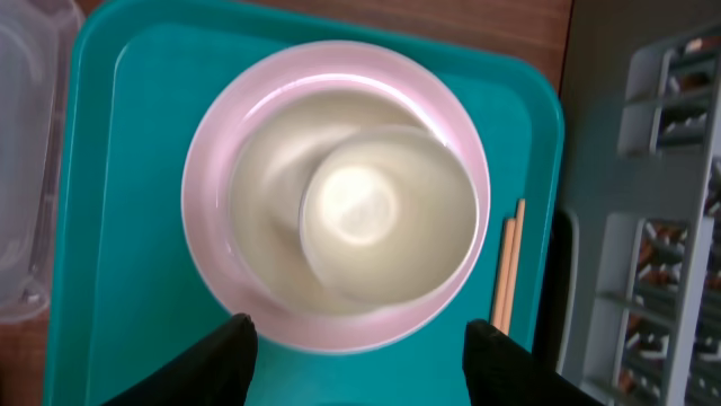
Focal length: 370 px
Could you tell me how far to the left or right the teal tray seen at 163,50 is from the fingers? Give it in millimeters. Left: 117 mm.
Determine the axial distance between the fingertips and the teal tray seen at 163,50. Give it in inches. 6.4 in.
